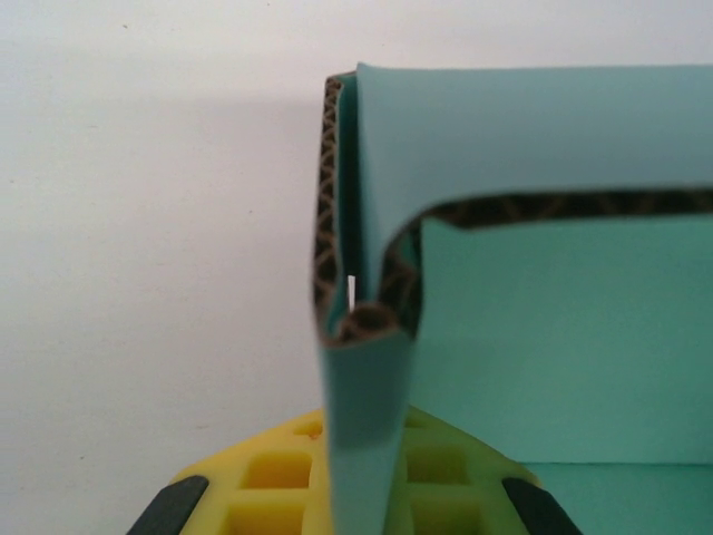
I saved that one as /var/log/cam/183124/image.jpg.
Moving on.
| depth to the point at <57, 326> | 163mm. |
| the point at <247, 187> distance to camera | 201mm. |
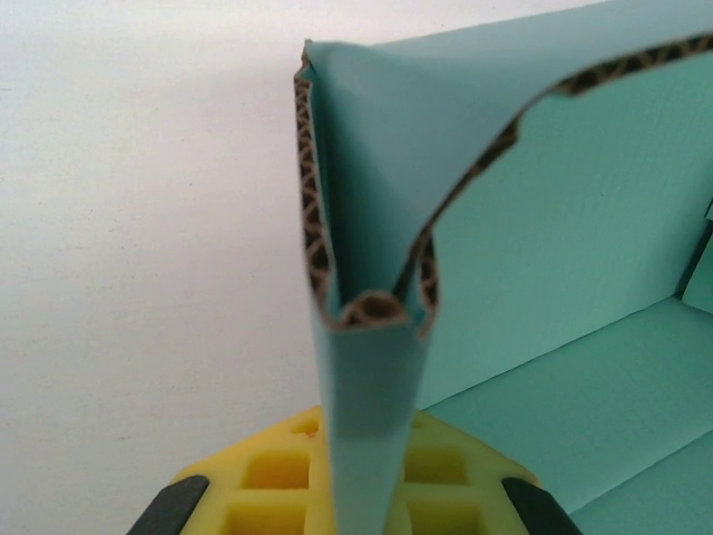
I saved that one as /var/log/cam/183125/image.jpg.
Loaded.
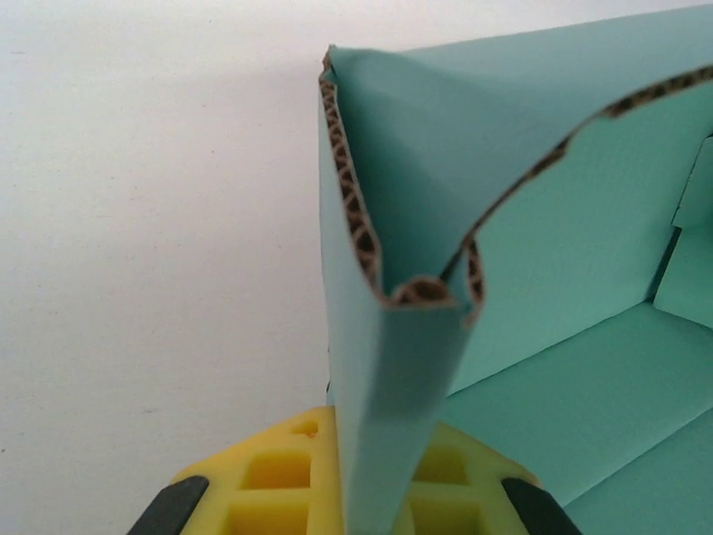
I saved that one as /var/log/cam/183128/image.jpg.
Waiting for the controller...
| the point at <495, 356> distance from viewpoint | 140mm. |
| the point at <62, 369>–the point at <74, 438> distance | 21mm. |
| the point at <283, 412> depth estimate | 136mm. |
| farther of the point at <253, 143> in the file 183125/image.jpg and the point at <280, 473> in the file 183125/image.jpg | The point at <253, 143> in the file 183125/image.jpg. |
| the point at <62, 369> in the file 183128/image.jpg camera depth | 131mm. |
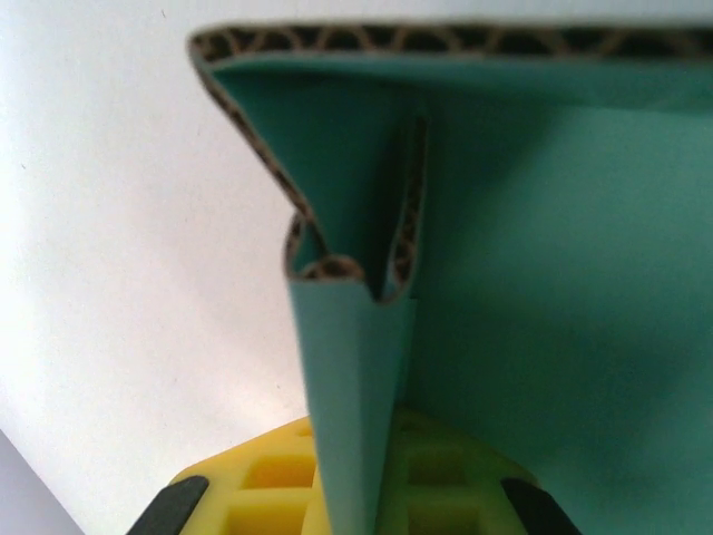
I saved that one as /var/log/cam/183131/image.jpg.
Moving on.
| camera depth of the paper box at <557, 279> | 65mm. |
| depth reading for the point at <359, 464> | 61mm. |
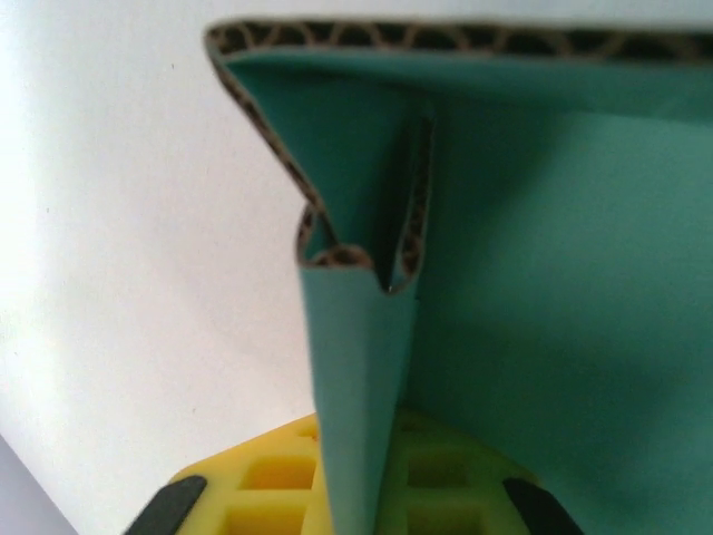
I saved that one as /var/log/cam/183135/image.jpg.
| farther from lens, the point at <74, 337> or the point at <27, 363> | The point at <27, 363>. |
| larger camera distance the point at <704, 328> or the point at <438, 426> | The point at <438, 426>. |
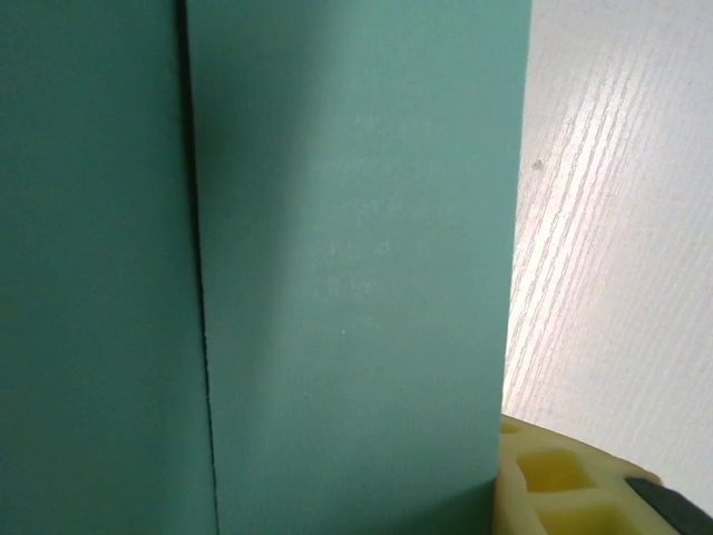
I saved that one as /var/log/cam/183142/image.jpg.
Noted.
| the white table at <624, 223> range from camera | 159mm. |
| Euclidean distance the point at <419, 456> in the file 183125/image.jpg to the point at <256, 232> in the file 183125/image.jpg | 113mm. |
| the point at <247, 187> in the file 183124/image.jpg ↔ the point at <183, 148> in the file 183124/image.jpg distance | 36mm. |
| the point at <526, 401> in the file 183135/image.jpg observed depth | 78mm. |
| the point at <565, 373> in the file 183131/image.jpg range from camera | 72mm. |
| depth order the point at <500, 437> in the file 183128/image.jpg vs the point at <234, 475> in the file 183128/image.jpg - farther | The point at <500, 437> in the file 183128/image.jpg. |
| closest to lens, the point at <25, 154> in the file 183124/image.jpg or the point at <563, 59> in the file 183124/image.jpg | The point at <25, 154> in the file 183124/image.jpg. |
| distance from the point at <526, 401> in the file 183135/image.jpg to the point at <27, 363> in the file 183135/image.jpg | 315mm. |
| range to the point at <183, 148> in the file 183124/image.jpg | 202mm. |
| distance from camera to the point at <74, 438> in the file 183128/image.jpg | 125mm. |
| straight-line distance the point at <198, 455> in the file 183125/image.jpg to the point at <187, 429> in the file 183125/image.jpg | 9mm. |
